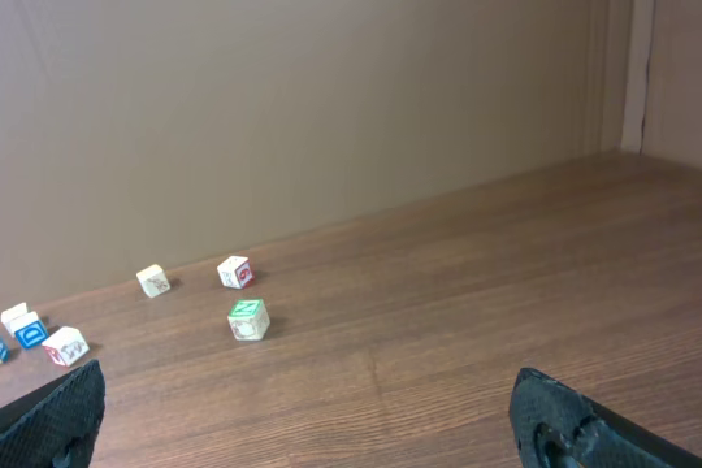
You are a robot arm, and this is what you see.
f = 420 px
If I flick the blue-edged cube seen at column 27, row 325 sideways toward whichever left-or-right border of the image is farthest, does it go left or right? -> right
To decrease the gap between the blue-edged cube seen at column 27, row 325 and the red-faced cube seen at column 235, row 268 by moving only the blue-edged cube seen at column 27, row 325, do I sweep it left or right in the image? -> right
From the camera's view, which side of the cat-faced cube seen at column 65, row 345 should I push, left or right, to slide it away from the red-faced cube seen at column 235, row 268? -> right
